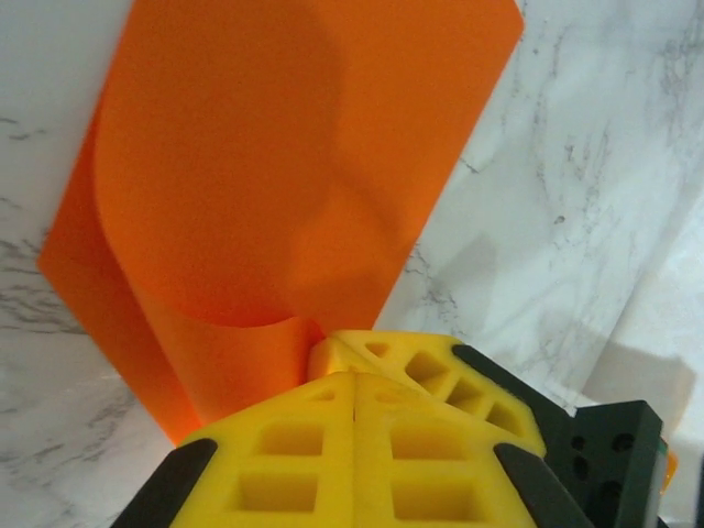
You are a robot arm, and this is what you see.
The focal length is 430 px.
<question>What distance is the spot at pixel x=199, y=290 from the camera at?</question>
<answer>3.6 in</answer>
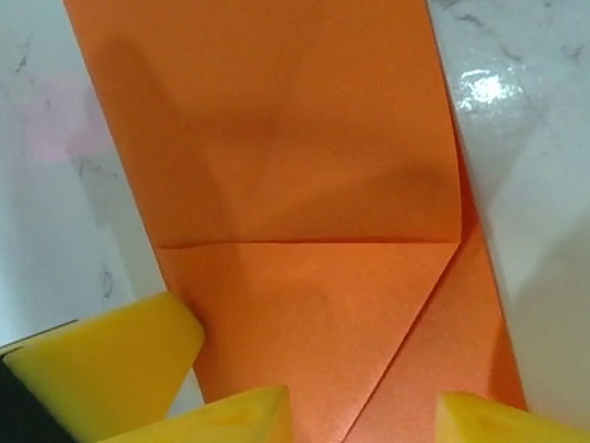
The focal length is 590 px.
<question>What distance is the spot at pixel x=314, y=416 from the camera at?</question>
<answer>5.0 in</answer>
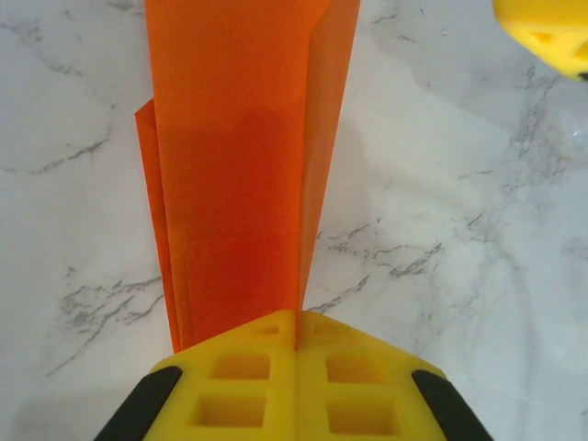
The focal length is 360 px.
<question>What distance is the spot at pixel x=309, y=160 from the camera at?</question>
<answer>4.5 in</answer>
